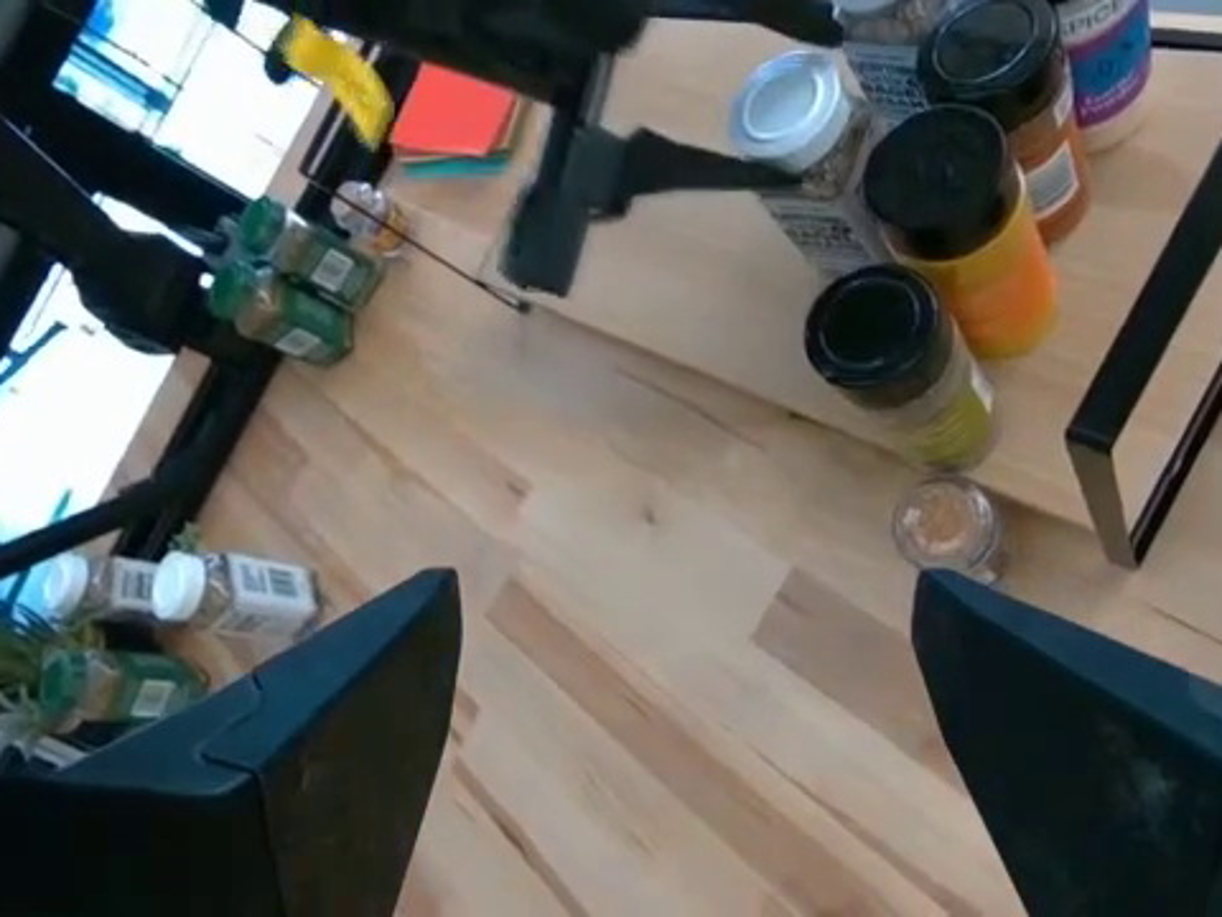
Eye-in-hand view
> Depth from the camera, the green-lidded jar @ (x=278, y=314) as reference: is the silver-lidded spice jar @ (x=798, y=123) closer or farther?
closer
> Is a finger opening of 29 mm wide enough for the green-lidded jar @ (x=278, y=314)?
nope
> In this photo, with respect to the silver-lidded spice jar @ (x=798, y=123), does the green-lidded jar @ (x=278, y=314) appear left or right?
left
